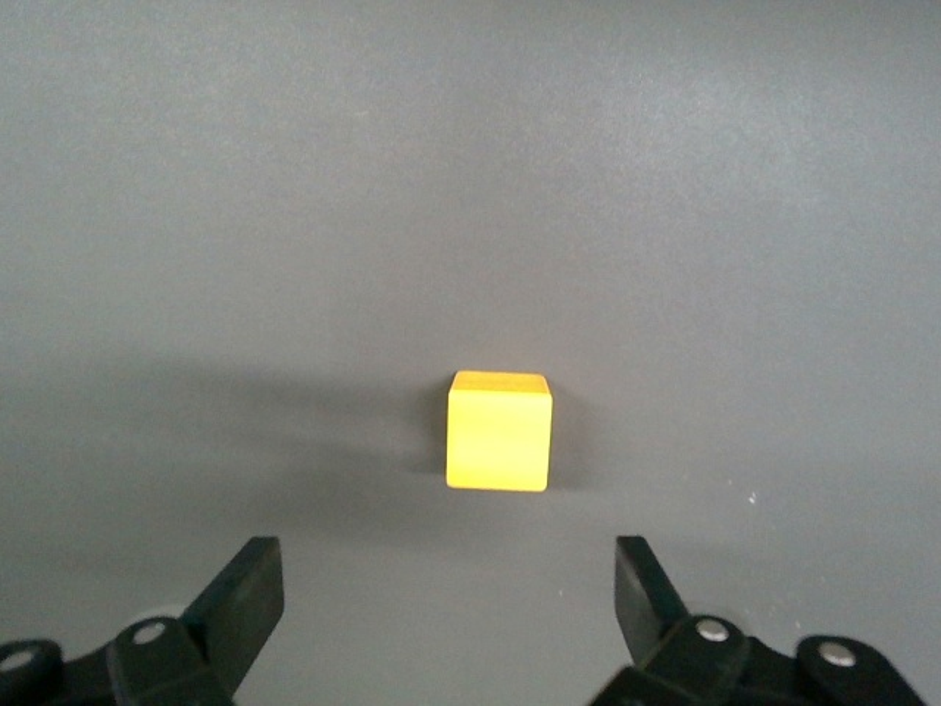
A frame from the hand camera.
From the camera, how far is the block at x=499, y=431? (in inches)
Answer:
around 11.1in
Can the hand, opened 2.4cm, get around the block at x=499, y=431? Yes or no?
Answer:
no
